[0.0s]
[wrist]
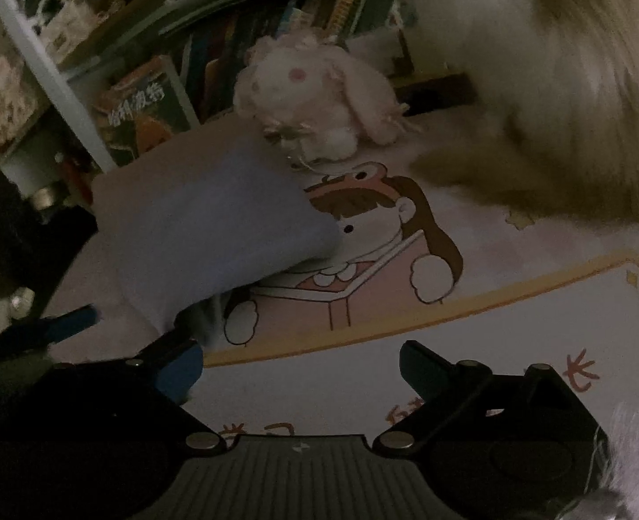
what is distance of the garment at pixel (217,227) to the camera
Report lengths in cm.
28.9

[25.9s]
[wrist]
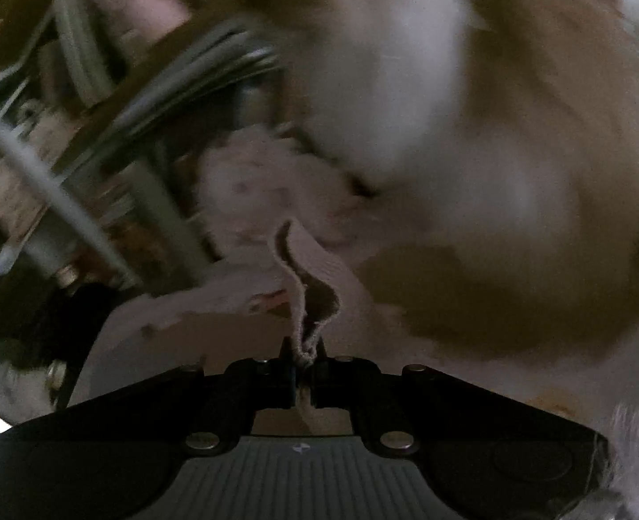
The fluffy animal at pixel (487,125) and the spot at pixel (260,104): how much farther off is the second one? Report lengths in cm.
30.0

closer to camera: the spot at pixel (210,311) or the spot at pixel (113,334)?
spot at pixel (210,311)

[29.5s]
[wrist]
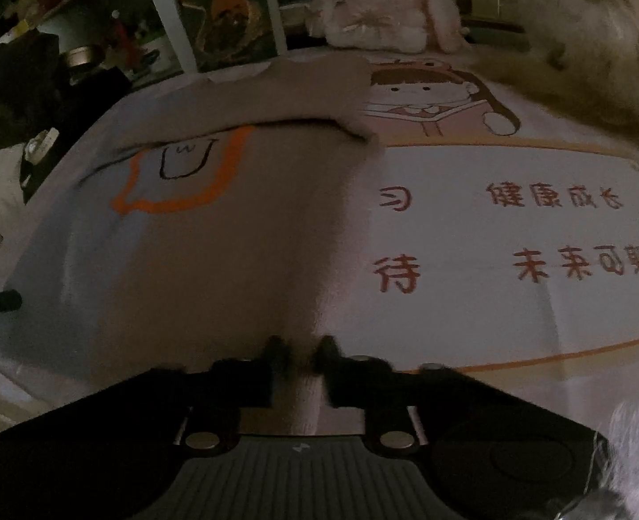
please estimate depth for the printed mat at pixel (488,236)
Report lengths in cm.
19.4

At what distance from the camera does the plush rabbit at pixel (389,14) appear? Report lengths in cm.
36.3

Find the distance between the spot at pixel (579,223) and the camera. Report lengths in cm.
18.6

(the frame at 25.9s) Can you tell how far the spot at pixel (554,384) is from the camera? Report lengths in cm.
17.0

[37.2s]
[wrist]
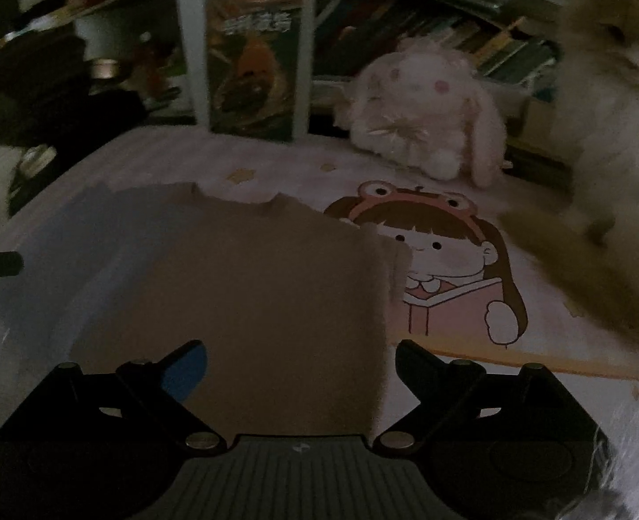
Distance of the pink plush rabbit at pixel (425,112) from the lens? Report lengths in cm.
35.1

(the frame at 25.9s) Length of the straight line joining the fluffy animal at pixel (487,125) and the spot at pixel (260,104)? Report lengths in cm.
38.5

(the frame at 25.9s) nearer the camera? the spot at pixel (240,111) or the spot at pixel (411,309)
spot at pixel (411,309)

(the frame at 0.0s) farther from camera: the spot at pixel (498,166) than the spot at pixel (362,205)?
No

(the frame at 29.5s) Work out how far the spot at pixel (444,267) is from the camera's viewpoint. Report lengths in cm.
18.6

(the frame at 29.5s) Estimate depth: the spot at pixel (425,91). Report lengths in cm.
32.0

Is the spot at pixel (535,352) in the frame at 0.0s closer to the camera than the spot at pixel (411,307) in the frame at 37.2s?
Yes

